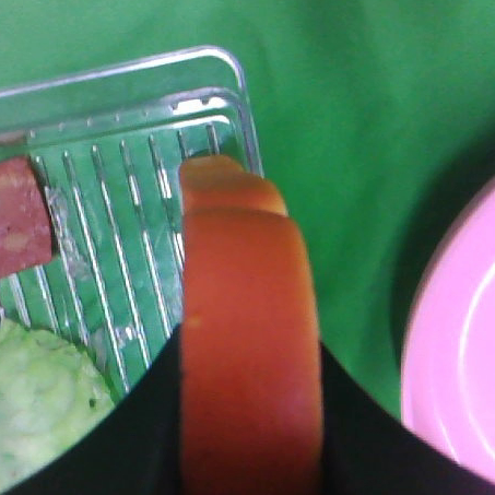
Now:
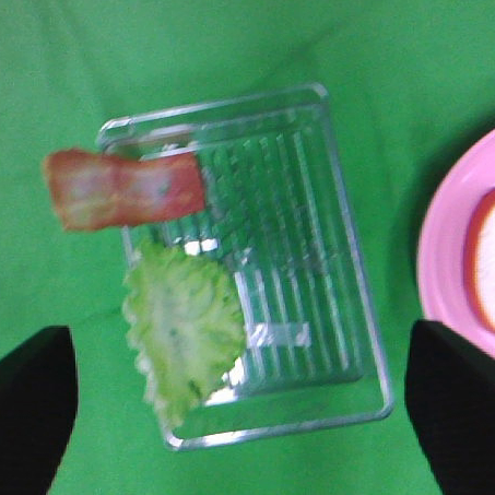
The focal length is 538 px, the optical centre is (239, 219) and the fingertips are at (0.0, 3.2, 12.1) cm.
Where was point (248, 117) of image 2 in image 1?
[122, 102]
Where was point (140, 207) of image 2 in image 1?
out of view
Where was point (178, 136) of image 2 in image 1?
[2, 138]
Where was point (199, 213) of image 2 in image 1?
[44, 266]
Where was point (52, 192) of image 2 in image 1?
out of view
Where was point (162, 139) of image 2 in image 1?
out of view
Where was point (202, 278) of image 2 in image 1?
[55, 369]
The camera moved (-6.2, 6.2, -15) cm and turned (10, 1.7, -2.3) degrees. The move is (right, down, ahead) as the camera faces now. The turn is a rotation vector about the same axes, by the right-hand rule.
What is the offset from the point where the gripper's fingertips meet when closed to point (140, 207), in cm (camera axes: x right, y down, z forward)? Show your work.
Same point in image 1: out of view, so can't triangulate
Depth by eye ≈ 33.9 cm
Right of the camera = (x - centre x) · depth / focal length = (140 - 239) · 33.9 / 538 = -6.2 cm
Down from the camera = (y - centre y) · depth / focal length = (207 - 219) · 33.9 / 538 = -0.8 cm
Offset = (right, down, depth) - fingertips = (-6.2, -0.8, 33.9) - (0.0, 3.2, 12.1) = (-6.2, -4.0, 21.8) cm
Would closing now pinch that exact spot? no
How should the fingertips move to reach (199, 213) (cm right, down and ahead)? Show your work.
Same point in image 1: (44, 266)
Lens distortion: small
With the camera's turn undone = (44, 266) rotated by (-10, -1.7, 2.3) degrees = (16, 356)
Shift in x = 16 - 199 = -183 px
Pixels from centre = 16 - 239 = -223 px
Depth = (focal length · move right - pixels from centre · move ahead) / shift = (538 · (-6.2) - (-223) · (-15)) / (-183) = (-3335.6 - 3345) / (-183) = -6680.6 / (-183) = 36.5 cm
Right of the camera = (x - centre x) · depth / focal length = (199 - 239) · 36.5 / 538 = -2.7 cm
Down from the camera = (y - centre y) · depth / focal length = (213 - 219) · 36.5 / 538 = -0.4 cm
Offset = (right, down, depth) - fingertips = (-2.7, -0.4, 36.5) - (0.0, 3.2, 12.1) = (-2.7, -3.6, 24.4) cm
Would closing now pinch that exact spot? no
